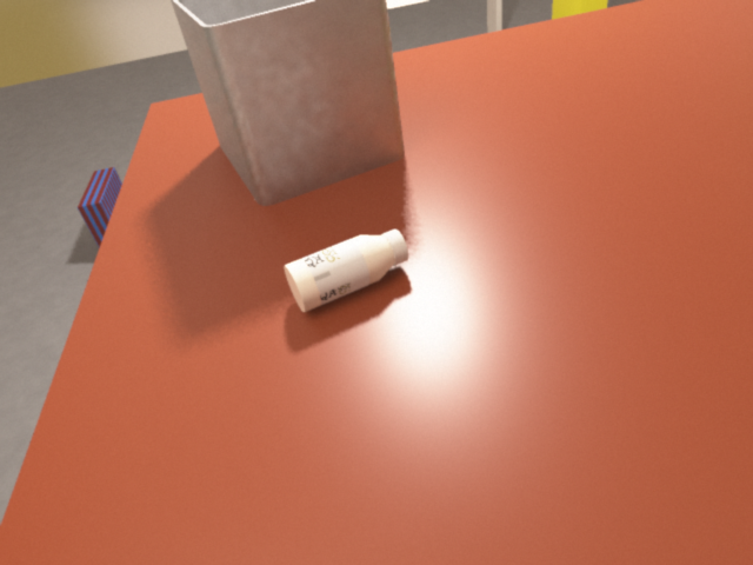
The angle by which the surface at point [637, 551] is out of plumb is 90 deg.
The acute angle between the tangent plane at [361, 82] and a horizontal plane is 90 deg.
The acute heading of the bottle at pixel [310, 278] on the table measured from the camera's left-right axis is 27 deg.
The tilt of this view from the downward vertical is 52 deg.
